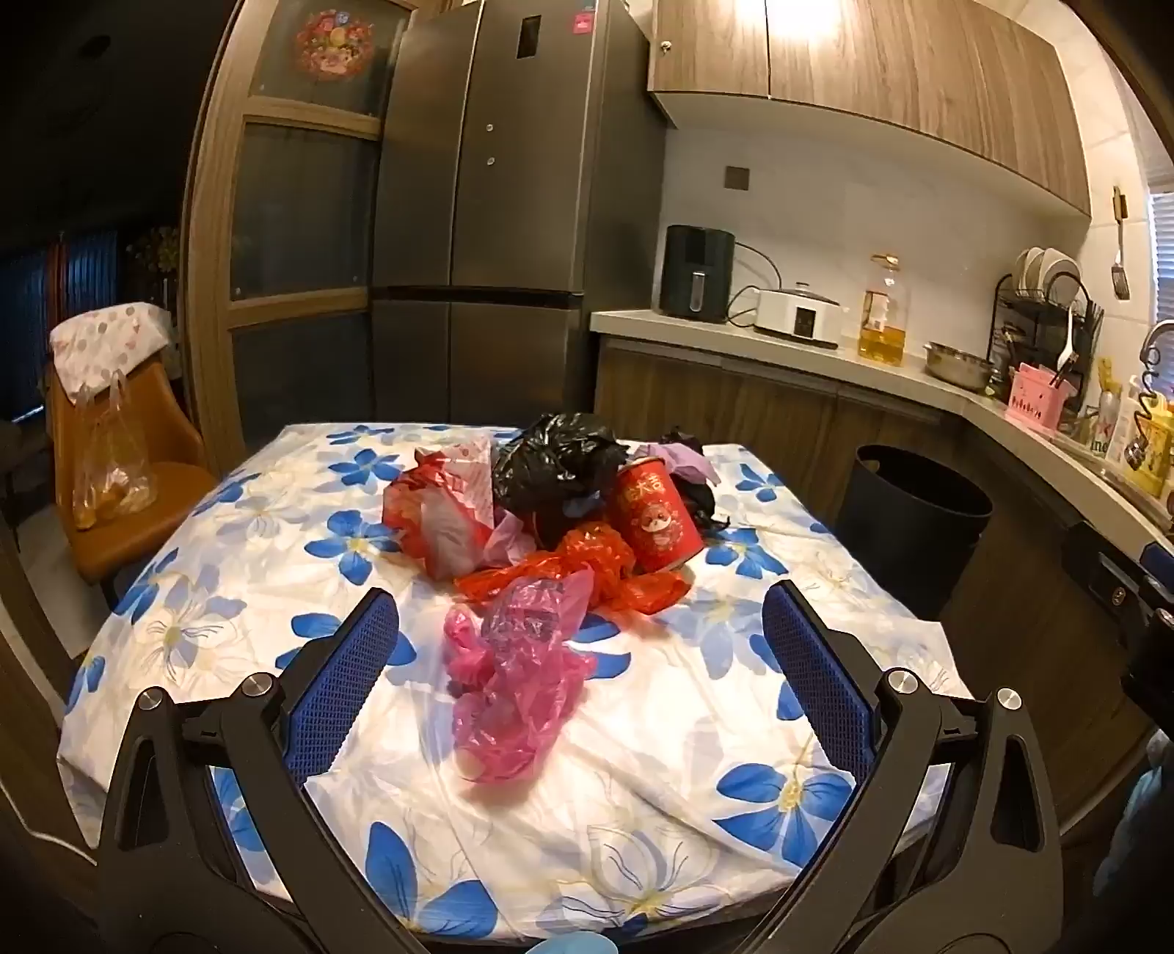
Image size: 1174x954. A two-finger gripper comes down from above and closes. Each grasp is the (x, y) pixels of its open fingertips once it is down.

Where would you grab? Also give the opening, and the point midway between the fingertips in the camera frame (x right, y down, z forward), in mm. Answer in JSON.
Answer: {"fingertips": [[462, 625], [586, 690]], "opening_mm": 72, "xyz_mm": [-30, 96, 209]}

